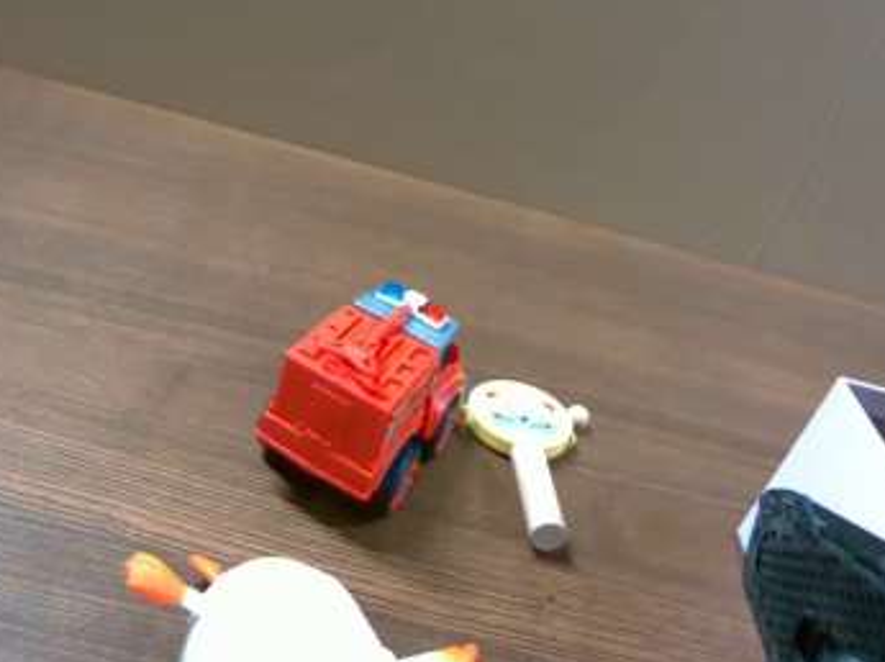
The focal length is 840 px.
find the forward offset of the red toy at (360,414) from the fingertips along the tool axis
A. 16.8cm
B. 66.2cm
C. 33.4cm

A

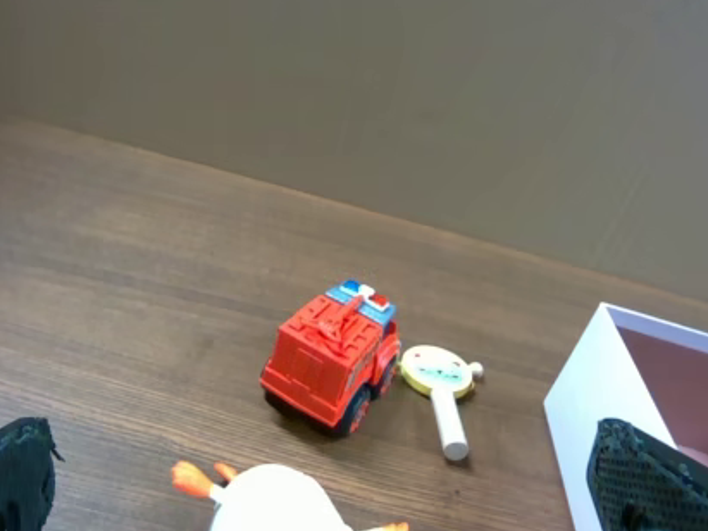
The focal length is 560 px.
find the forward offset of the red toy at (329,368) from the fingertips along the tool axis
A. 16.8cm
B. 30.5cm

A

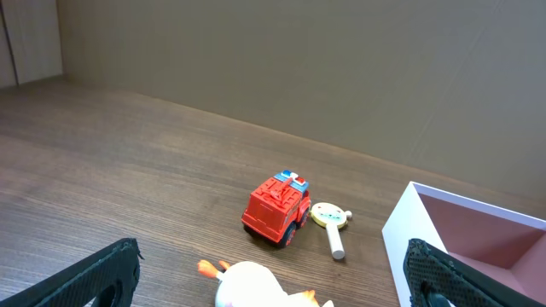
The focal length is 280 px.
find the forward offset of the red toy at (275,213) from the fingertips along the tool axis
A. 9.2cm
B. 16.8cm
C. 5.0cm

B

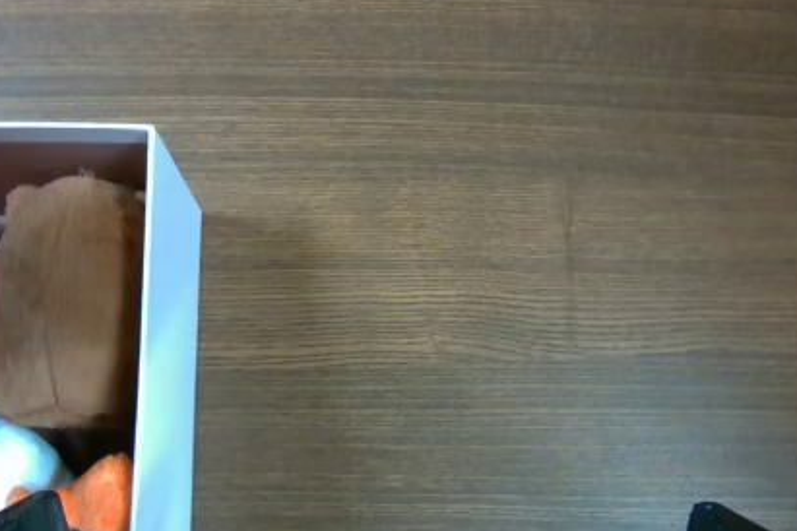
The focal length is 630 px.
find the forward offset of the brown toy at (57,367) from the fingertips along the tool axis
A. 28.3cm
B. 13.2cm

B

